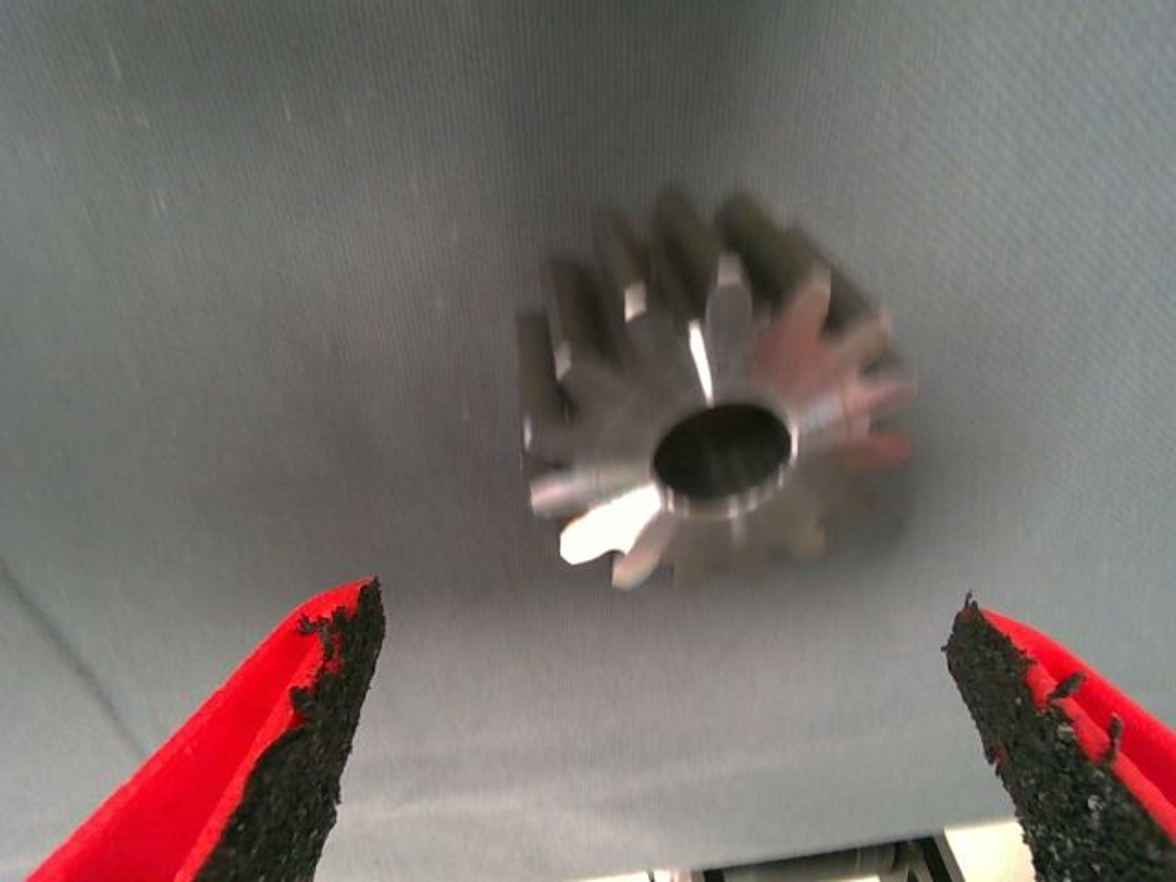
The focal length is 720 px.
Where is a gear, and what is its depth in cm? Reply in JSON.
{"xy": [712, 377], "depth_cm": 7.0}
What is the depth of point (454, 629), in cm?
12.6
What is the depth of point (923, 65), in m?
0.080
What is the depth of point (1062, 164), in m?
0.089
